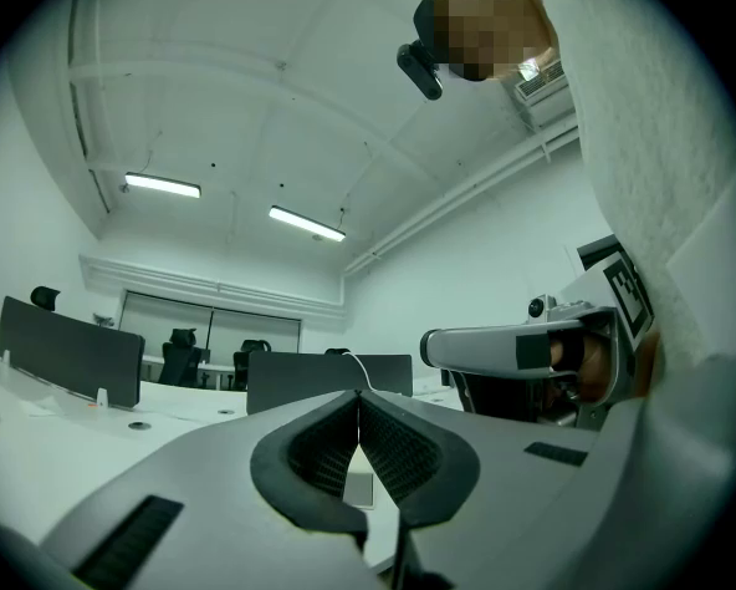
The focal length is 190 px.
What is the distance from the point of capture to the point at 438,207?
7.634ft

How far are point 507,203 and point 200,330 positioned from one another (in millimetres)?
5059

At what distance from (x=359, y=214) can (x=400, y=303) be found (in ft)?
5.46

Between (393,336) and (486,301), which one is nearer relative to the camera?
(486,301)

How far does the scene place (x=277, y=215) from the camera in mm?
2282

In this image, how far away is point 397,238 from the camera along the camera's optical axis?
298.5cm

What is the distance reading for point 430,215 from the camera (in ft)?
8.22

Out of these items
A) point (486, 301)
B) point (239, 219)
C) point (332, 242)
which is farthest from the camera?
point (332, 242)

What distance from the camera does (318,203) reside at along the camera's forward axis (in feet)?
9.39

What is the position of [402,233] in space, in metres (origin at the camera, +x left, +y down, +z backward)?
(-0.541, -0.969, -2.868)

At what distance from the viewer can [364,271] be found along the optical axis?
4.00m

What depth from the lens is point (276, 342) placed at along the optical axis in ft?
11.16

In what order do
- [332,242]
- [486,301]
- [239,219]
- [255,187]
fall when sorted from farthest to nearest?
[332,242], [239,219], [255,187], [486,301]

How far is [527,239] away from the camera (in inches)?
67.64

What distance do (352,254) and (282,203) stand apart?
72.94 inches

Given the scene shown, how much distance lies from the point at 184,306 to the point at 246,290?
1295mm

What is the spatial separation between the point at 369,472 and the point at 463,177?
10.874 feet

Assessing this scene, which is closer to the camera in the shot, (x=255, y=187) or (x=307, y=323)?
(x=255, y=187)

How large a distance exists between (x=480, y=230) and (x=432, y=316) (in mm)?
1310

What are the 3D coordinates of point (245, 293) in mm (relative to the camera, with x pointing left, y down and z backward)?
(2043, -42, -2775)

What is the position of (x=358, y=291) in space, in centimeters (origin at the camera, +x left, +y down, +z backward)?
(19.8, -6.7, -398.6)

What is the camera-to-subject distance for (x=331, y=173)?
2380 millimetres

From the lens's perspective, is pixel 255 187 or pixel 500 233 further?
pixel 255 187
